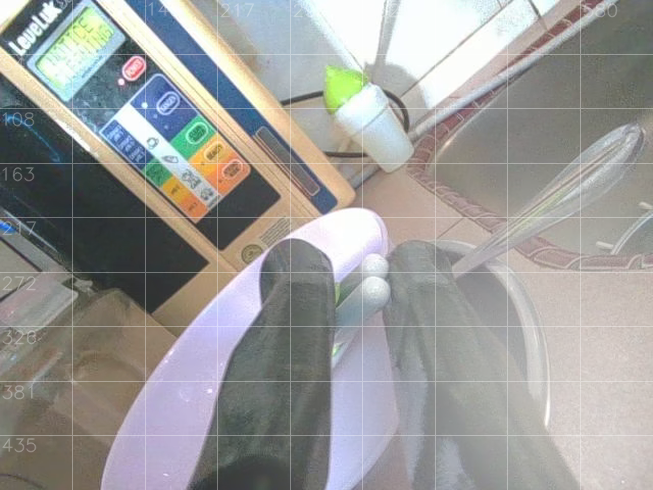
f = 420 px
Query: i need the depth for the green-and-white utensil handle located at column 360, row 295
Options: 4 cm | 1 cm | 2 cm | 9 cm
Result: 9 cm
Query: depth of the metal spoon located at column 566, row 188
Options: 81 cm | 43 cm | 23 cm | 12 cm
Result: 12 cm
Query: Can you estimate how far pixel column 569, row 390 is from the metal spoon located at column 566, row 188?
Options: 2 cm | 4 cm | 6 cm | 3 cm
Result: 6 cm
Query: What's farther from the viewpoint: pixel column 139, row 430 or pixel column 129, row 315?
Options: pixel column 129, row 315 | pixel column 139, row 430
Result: pixel column 129, row 315
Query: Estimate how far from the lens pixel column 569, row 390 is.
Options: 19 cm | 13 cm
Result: 13 cm
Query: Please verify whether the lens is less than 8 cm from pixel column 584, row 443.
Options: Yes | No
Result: No
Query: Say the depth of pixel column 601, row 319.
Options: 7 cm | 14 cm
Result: 14 cm
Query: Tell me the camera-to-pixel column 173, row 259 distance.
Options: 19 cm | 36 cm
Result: 36 cm
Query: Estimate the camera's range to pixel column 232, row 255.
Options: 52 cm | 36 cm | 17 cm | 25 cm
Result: 36 cm
